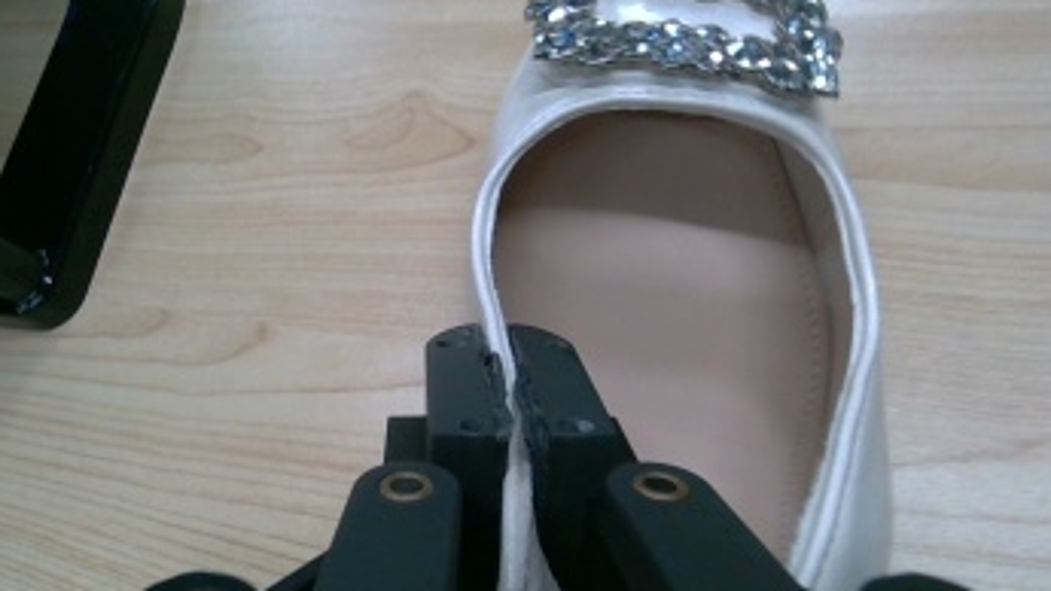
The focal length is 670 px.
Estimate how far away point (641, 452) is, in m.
0.139
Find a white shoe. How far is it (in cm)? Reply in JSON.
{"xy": [671, 242], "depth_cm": 15.7}
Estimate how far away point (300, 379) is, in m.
0.174
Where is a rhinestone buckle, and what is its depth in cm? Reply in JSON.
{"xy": [784, 65], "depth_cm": 12.2}
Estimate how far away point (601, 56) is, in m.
0.129
